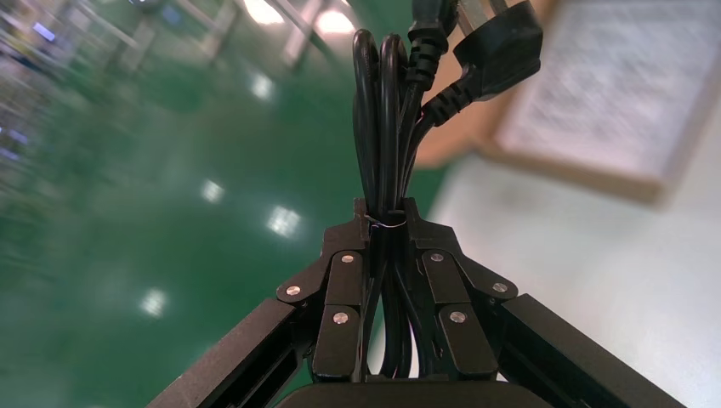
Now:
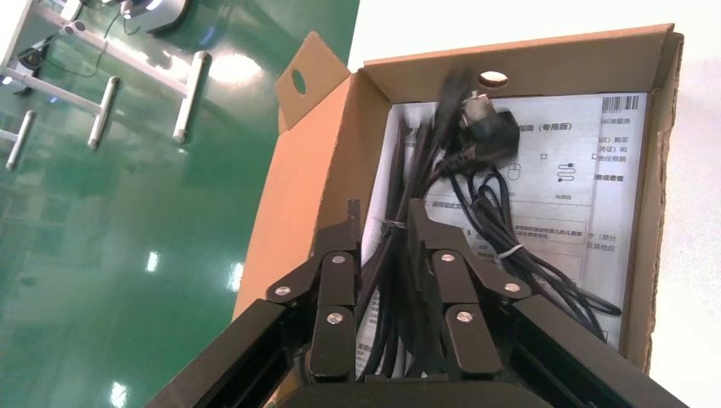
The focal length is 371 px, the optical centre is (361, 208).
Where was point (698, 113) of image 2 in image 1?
out of view
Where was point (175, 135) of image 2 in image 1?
[284, 61]
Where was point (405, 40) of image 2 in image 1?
out of view
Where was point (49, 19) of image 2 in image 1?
out of view
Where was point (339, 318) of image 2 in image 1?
on the gripper
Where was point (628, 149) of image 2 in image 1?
out of view
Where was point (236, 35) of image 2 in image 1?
out of view
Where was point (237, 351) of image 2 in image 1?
on the gripper
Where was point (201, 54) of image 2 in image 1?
out of view
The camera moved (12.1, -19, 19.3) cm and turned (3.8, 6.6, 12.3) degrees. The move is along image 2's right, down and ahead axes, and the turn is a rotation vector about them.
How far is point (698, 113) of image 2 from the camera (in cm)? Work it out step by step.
Match in image 1: out of view, so can't triangulate
Estimated depth ~ 20.8 cm
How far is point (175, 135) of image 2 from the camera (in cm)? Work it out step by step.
Match in image 1: (284, 61)
Lens distortion: small
With the camera's turn undone = (284, 61) rotated by (-3.8, -6.6, -12.3) degrees = (213, 108)
Shift in x = 213 - 175 = 38 px
Pixels from centre = 213 - 361 = -148 px
Depth = (focal length * move right - pixels from centre * move ahead) / shift = (371 * 12.1 - (-148) * 19.3) / 38 = (4489.1 - (-2856.4)) / 38 = 7345.5 / 38 = 193.3 cm
